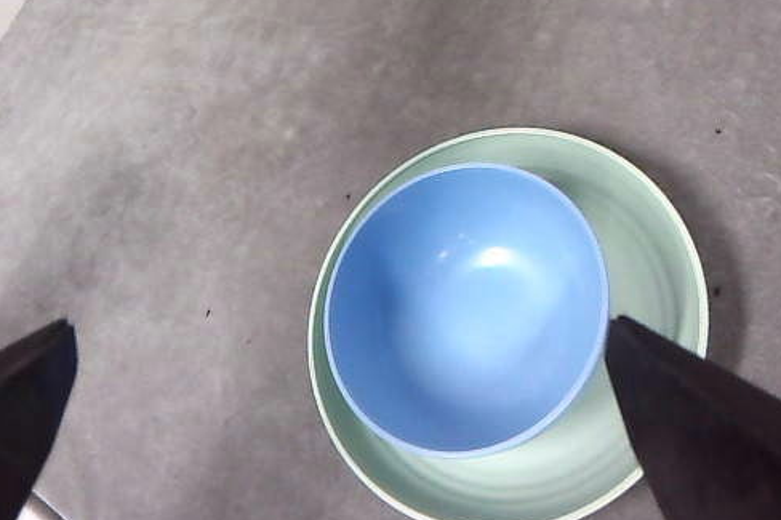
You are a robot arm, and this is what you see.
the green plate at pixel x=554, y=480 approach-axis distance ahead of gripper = 5.8 in.
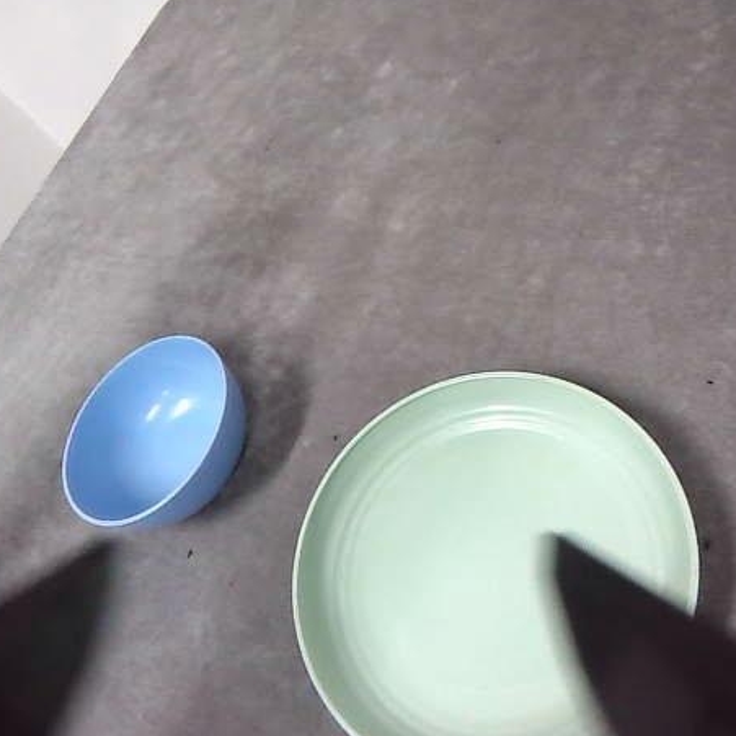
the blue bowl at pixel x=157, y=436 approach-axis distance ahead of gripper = 14.6 in.
